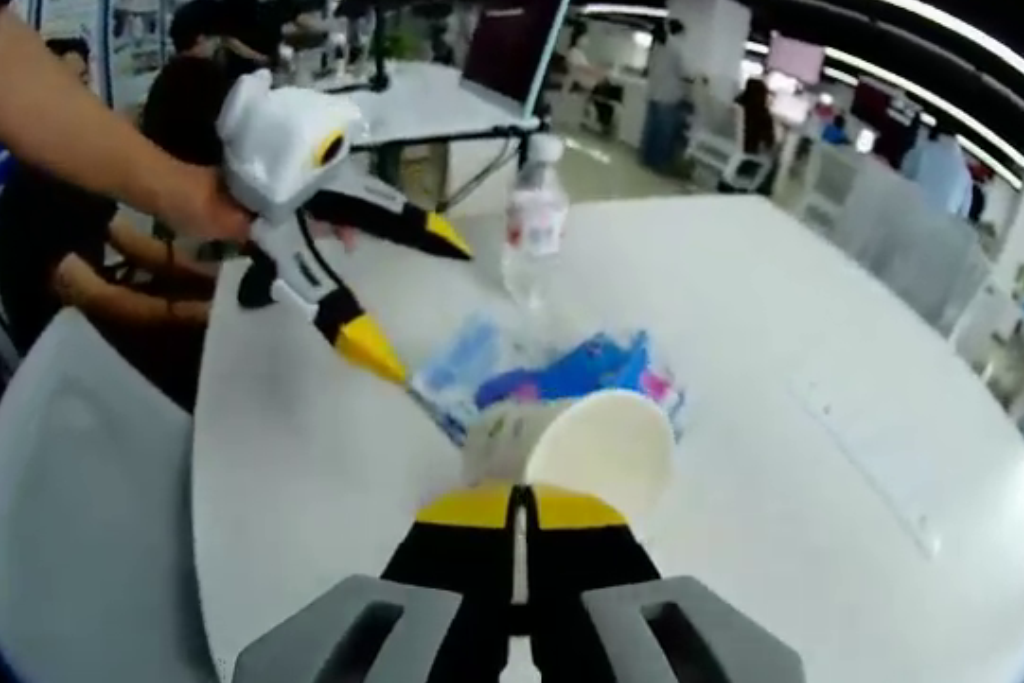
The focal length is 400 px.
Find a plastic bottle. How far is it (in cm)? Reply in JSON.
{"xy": [540, 205], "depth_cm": 37.2}
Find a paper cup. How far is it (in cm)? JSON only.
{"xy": [602, 443], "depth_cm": 13.4}
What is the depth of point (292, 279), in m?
0.200
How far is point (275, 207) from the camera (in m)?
0.191
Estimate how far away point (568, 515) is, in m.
0.089
